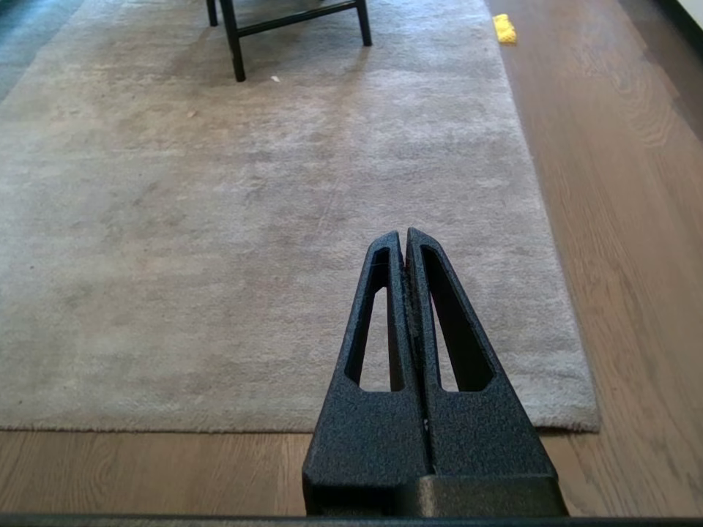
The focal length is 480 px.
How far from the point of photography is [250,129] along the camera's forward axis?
121.0cm

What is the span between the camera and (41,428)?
76.7 centimetres

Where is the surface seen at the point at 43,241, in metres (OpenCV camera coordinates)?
(-0.659, -0.047, 1.019)

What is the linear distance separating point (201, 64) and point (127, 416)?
1.08 metres

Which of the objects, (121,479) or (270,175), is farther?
(270,175)

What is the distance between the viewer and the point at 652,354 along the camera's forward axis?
0.77 m

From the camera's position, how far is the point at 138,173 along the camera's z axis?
3.721 ft

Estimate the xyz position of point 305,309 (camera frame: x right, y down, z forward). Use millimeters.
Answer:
(-84, 86, 863)

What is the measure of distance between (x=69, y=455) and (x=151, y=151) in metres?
0.73

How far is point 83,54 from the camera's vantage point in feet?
4.98

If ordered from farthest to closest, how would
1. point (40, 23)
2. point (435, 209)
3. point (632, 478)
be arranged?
point (40, 23) > point (435, 209) > point (632, 478)

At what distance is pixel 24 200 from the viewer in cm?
110.3

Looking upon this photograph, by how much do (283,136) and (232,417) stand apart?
70.8cm

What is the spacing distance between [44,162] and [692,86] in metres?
1.67

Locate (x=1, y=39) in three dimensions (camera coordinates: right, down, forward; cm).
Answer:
(-117.8, -75.5, 162.0)

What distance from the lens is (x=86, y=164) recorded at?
1.17 metres

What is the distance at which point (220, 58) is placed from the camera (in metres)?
1.44

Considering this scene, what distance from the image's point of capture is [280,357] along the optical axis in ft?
2.65

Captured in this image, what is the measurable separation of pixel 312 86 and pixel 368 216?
20.66 inches

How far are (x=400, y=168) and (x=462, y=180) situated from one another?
0.14m

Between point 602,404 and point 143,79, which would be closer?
point 602,404

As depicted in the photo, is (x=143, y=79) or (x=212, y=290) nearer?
(x=212, y=290)

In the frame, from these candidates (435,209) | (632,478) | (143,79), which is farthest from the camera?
(143,79)
